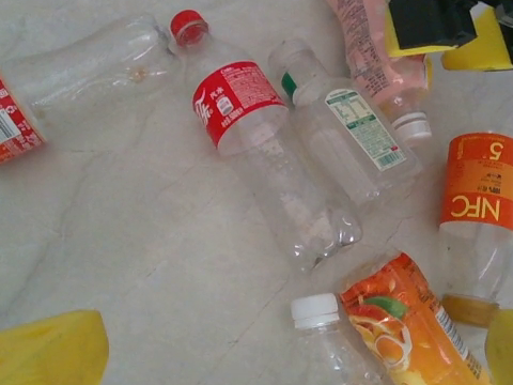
If a visual-servo error is the orange NFC label seen at [478, 209]'s pixel position minus the white cap seen at [315, 311]'s, does the x part of that error point right or left?
right
After turning the image a quarter turn clockwise, would the orange NFC label seen at [478, 209] sit above or below the red label seen at [239, 104]?
below
If the items were listed from top to bottom as they appear in the image, would the orange NFC label seen at [478, 209] come after the red label seen at [239, 104]?
yes
